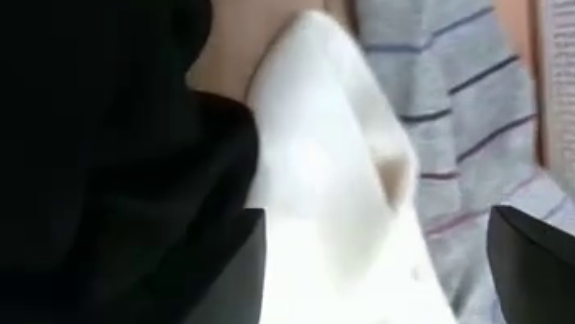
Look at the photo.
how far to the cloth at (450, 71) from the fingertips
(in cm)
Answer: 9 cm.
